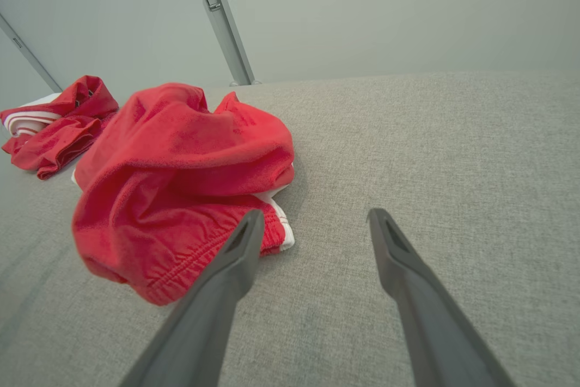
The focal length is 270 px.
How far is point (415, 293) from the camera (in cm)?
7.1
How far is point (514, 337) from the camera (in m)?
0.12
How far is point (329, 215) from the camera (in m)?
0.18
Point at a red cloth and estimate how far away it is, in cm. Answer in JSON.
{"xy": [56, 127], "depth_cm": 34.4}
